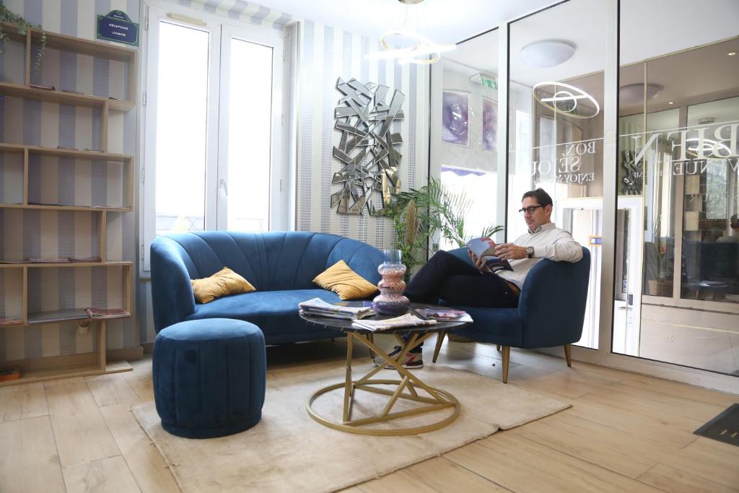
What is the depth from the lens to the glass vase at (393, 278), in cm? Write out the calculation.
Opposite edges: (391, 249), (390, 315)
Real size across the view ≈ 32.8 cm
Size in pixels = √((391 - 390)² + (315 - 249)²) = 66 px
Focal length ≈ 500 px
Distance = focal length · real size / size in pixels = 500 · 32.8 / 66 = 248.5 cm
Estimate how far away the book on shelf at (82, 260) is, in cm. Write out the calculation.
Opposite edges: (67, 260), (101, 259)
Real size across the view ≈ 21.9 cm
Size in pixels = √((101 - 67)² + (260 - 259)²) = 34 px
Distance = focal length · real size / size in pixels = 500 · 21.9 / 34 = 322.1 cm
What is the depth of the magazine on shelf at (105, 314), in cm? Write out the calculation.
Opposite edges: (86, 313), (131, 314)
Real size across the view ≈ 28.8 cm
Size in pixels = √((131 - 86)² + (314 - 313)²) = 45 px
Distance = focal length · real size / size in pixels = 500 · 28.8 / 45 = 320.0 cm
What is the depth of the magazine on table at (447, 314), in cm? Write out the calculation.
Opposite edges: (417, 313), (470, 316)
Real size across the view ≈ 26.1 cm
Size in pixels = √((470 - 417)² + (316 - 313)²) = 53 px
Distance = focal length · real size / size in pixels = 500 · 26.1 / 53 = 246.2 cm
